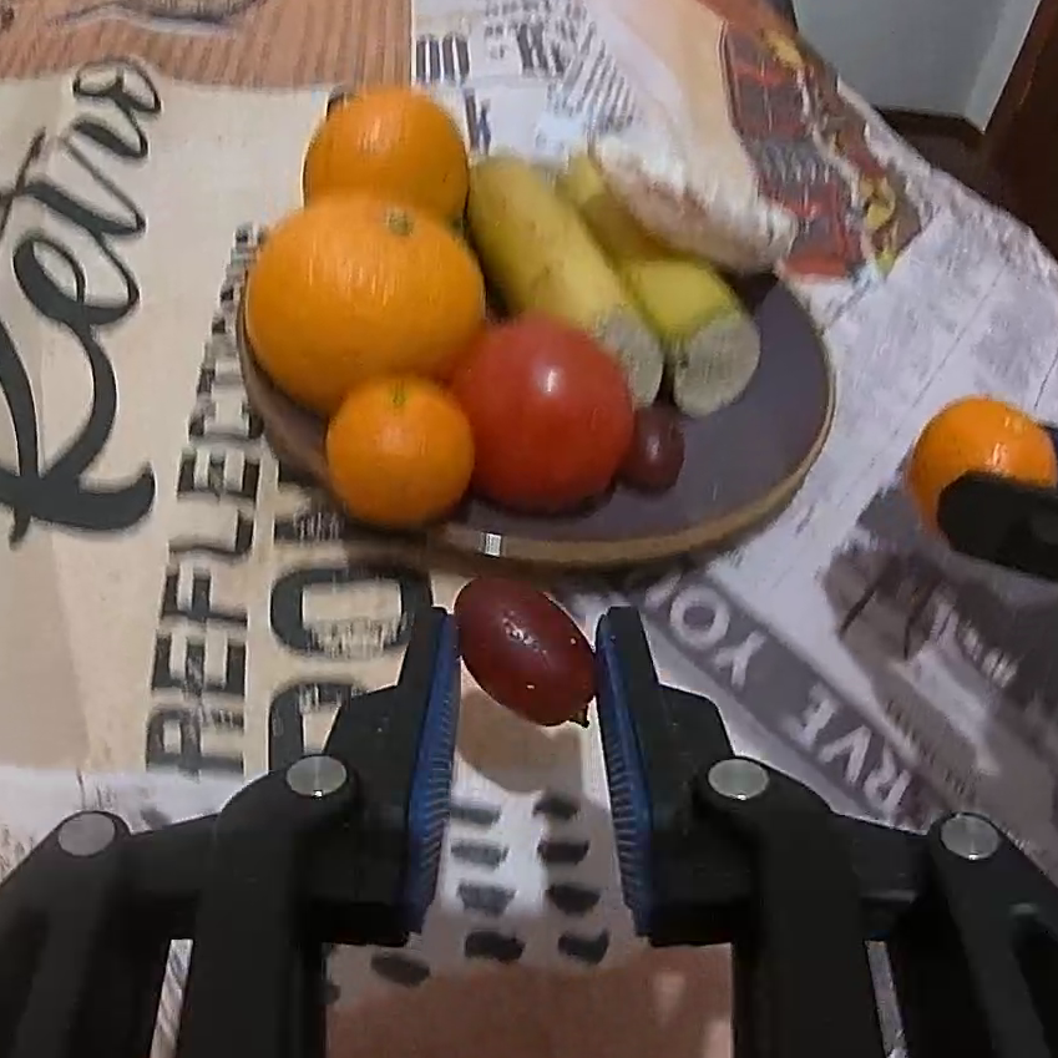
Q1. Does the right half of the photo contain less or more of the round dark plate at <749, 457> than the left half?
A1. more

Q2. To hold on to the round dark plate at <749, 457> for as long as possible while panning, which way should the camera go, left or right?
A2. right

